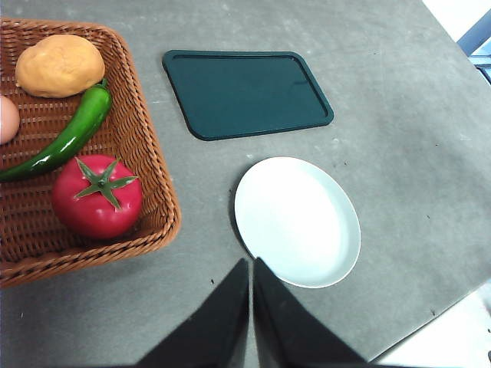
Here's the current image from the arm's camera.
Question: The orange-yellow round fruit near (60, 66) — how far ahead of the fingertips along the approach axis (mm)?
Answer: 291 mm

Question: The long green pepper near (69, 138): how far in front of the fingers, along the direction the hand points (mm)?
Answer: 261 mm

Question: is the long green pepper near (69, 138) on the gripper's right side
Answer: no

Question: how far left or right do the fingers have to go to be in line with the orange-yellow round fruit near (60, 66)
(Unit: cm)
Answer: left by 20.6 cm

